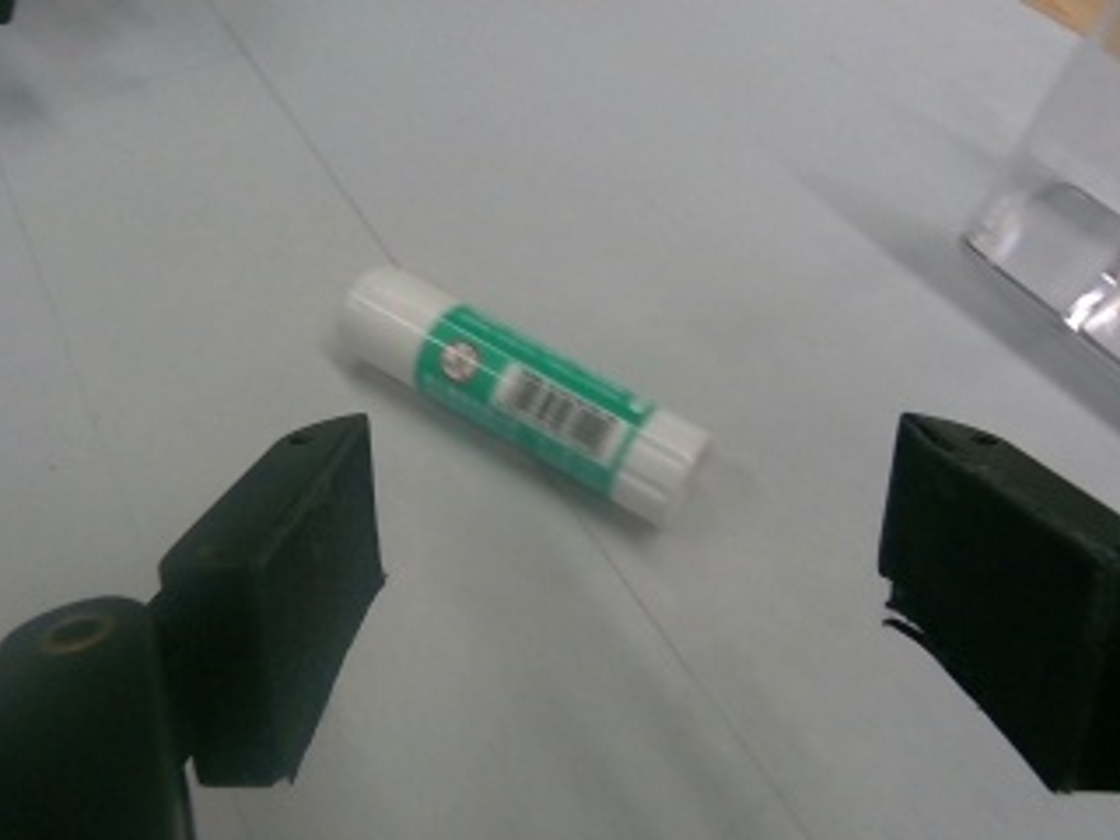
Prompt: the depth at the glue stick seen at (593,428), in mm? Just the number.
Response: 172

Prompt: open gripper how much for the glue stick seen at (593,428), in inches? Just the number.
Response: 0.9

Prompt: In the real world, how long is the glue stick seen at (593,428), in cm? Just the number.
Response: 9.4

